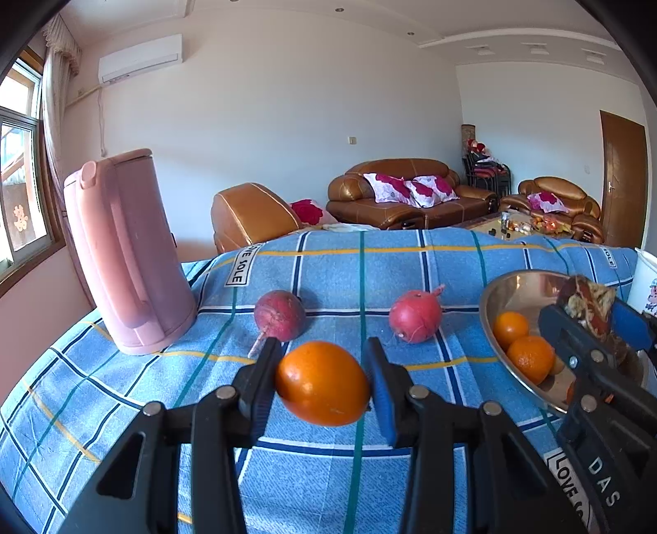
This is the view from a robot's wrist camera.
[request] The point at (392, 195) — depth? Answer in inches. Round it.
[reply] around 88 in
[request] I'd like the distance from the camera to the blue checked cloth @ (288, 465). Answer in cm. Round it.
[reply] around 13 cm
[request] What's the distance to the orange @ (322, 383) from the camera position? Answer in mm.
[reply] around 86 mm
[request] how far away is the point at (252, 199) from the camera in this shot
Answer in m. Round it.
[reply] around 1.22 m
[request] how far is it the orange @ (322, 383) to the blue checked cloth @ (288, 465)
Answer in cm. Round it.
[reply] around 10 cm
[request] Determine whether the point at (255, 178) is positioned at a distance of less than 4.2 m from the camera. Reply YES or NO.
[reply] YES
